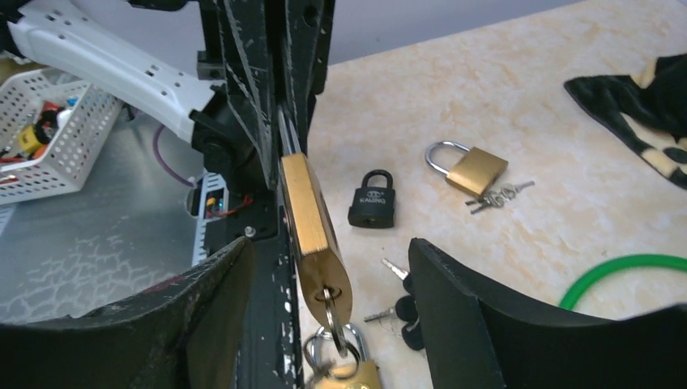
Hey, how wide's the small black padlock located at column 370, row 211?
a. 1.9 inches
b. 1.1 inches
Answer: a
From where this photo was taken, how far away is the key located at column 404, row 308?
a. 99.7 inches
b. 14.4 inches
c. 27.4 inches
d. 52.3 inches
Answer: b
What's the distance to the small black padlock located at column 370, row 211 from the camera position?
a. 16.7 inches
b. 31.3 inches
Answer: a
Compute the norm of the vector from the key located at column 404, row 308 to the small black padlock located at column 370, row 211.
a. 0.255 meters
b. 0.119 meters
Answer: b
